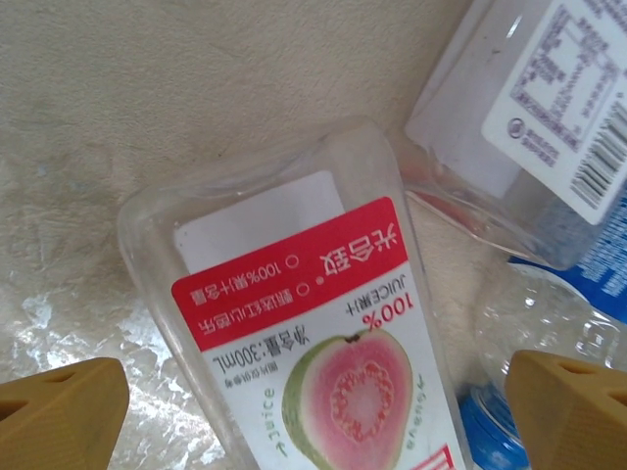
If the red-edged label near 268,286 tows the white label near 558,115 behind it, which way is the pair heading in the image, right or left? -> left
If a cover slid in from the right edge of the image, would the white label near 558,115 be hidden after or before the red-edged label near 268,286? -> before
